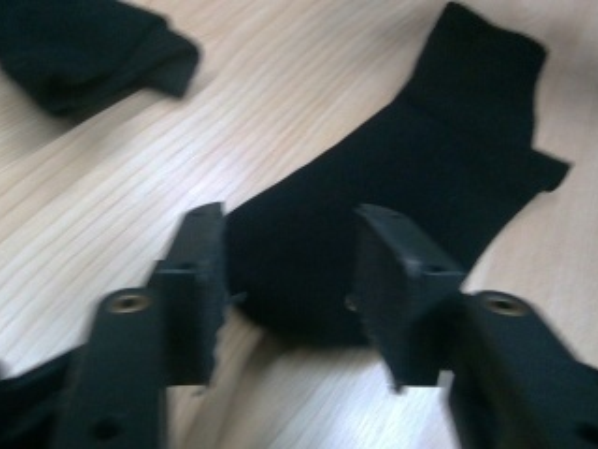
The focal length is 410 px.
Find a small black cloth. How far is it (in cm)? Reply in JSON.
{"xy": [440, 161], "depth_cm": 19.9}
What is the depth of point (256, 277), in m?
0.14
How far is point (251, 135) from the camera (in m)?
0.19
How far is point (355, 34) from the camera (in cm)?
25.4
